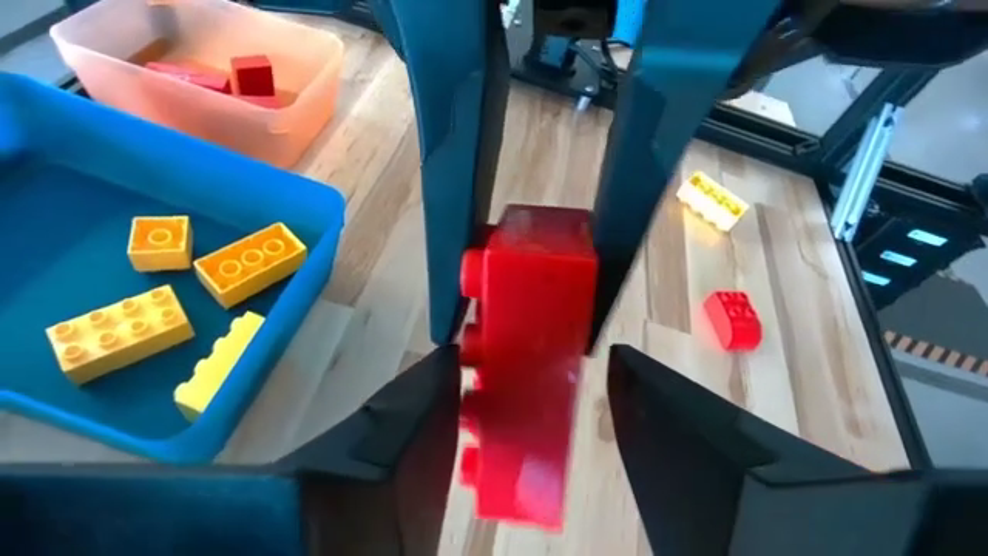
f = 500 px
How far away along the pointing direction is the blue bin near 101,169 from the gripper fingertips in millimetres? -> ~280 millimetres.
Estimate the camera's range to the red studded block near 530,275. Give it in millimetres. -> ~95 millimetres.
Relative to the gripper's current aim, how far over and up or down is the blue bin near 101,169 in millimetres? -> Left: 308 millimetres, up: 9 millimetres.
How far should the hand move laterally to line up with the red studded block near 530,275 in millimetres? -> Left: 4 millimetres.
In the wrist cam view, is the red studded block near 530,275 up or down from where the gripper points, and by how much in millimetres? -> Up: 24 millimetres.
